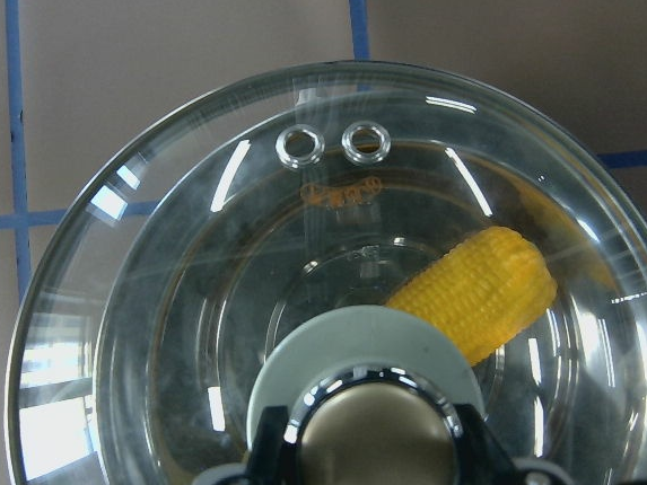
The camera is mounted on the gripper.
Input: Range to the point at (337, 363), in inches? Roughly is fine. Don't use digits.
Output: Six inches
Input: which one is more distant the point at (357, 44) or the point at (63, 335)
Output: The point at (357, 44)
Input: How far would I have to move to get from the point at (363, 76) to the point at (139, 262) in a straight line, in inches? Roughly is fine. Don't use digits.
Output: Five inches
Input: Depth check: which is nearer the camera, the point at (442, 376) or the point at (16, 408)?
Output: The point at (442, 376)
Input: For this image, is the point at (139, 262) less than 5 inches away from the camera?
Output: No
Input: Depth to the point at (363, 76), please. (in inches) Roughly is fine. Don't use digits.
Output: Nine inches
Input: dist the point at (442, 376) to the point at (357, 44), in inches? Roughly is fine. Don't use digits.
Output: Ten inches
